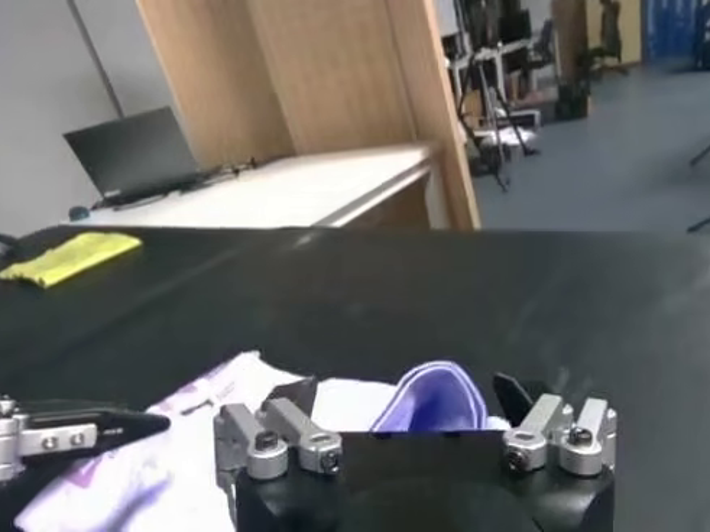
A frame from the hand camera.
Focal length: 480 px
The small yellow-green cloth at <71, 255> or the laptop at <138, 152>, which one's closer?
small yellow-green cloth
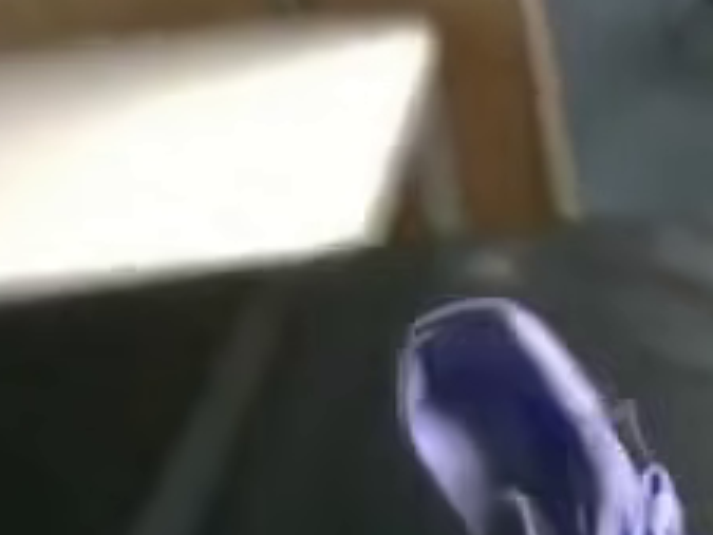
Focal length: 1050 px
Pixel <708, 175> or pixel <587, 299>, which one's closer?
pixel <587, 299>
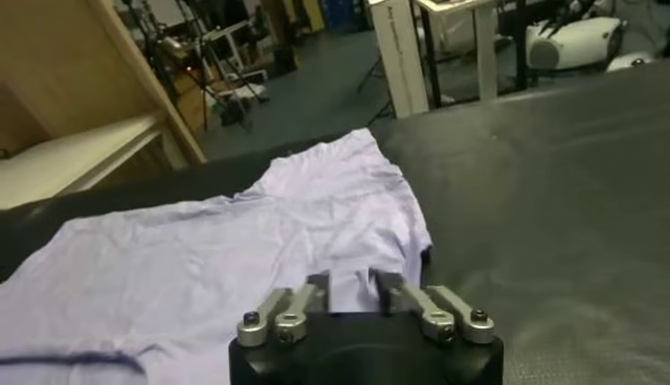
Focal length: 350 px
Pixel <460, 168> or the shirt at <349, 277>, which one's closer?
shirt at <349, 277>
